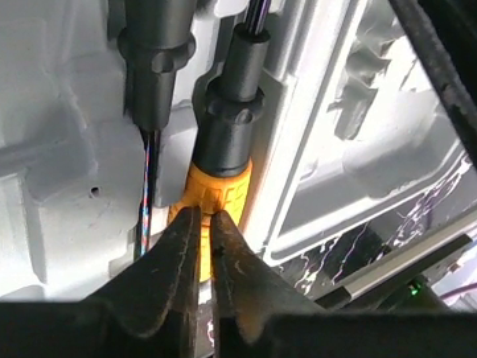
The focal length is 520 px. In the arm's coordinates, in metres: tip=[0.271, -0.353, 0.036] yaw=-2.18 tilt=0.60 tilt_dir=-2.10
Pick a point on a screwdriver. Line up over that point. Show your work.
Screwdriver: at (221, 168)
Going straight down, the gripper lands at: (202, 216)
Gap right in the picture ≈ 0.005 m
Gap up in the picture ≈ 0.021 m
Picture right, in the arm's axes = (cos(yaw), sin(yaw)) = (cos(-2.18), sin(-2.18)) = (-0.572, -0.820)
Picture up, in the arm's axes = (-sin(yaw), cos(yaw)) = (0.820, -0.572)
Move = gap right × picture right + gap up × picture up = 0.005 × (-0.572, -0.820) + 0.021 × (0.820, -0.572) = (0.014, -0.016) m
New position = tip + move = (0.271, -0.353) + (0.014, -0.016) = (0.285, -0.369) m
Length of the move = √(0.014² + (-0.016)²) = 0.021 m
Already lined up (within 0.02 m)? 0.021 ≥ 0.02, so no
